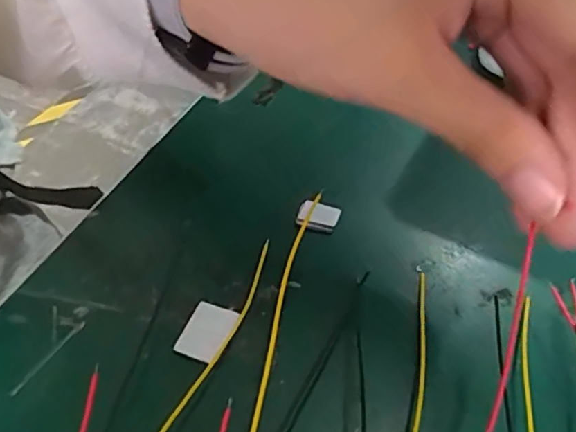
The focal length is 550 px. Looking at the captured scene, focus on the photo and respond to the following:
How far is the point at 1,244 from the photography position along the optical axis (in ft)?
1.021

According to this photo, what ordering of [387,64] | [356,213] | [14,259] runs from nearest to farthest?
[387,64] < [356,213] < [14,259]

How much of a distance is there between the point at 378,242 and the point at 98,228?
0.350 feet

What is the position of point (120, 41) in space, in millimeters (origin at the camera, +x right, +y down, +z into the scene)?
(-59, -61, 196)

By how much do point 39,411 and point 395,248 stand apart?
0.131 meters

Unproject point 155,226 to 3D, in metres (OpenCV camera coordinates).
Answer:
(-0.051, 0.004, 0.217)

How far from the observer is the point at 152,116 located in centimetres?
135.4

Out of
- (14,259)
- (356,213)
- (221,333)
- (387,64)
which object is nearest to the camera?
(387,64)

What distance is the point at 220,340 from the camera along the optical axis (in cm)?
18.1

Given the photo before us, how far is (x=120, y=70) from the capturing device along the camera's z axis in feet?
0.673

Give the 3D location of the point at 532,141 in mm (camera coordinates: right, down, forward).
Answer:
(61, -19, 135)

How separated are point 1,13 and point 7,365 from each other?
5.14 inches

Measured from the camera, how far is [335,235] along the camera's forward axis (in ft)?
0.699

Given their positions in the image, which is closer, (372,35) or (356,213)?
(372,35)

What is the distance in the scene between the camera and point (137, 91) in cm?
137.0

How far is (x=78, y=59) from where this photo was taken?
8.14 inches

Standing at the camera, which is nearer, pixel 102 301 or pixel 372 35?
pixel 372 35

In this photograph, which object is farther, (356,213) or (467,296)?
(356,213)

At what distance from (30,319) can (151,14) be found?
0.349ft

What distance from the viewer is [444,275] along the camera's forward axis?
203 millimetres

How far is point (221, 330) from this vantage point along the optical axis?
18.3 centimetres

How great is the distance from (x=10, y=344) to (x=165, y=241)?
0.201 feet

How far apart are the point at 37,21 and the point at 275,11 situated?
0.096m
